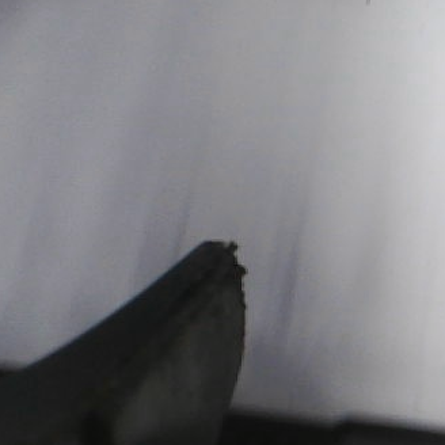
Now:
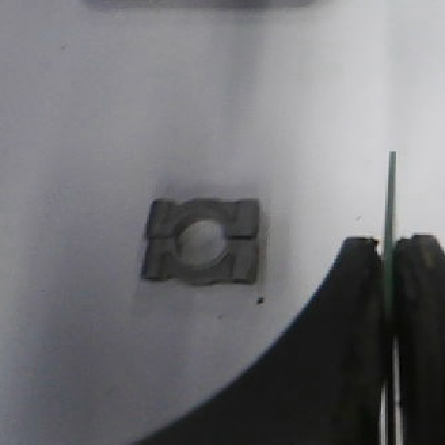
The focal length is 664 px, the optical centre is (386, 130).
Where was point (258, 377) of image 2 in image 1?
on the gripper
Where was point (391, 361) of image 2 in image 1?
moved
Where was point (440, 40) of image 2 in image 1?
out of view
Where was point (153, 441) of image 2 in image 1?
on the gripper
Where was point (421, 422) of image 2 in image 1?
on the gripper
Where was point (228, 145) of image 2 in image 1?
out of view
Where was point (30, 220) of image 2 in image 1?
out of view
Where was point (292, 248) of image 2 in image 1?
out of view
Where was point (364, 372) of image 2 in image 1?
on the gripper
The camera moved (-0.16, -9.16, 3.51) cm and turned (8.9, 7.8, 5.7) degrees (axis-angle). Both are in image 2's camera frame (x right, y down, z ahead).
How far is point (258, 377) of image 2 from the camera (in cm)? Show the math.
Same point in image 1: it moves with the camera, so can't triangulate
Depth by eye ≈ 7.5 cm
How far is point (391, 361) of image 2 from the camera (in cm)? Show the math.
Same point in image 1: it moved, so can't triangulate
Depth by eye ≈ 11.4 cm
